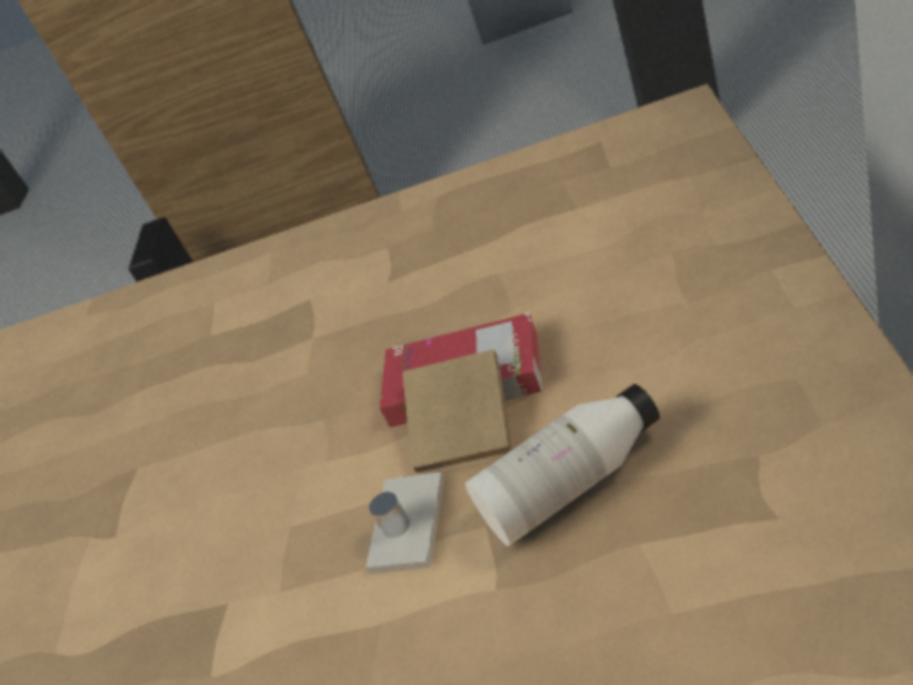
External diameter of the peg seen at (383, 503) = 2.1 cm
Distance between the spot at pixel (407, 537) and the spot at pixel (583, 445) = 13.9 cm
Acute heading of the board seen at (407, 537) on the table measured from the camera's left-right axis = 83°
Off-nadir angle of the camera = 52°
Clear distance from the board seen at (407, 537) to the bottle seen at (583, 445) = 3.3 cm
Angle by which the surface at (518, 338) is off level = 0°
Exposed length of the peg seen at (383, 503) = 2.5 cm
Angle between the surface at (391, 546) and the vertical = 89°
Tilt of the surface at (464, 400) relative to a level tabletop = 22°
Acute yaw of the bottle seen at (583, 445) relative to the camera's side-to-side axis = 30°
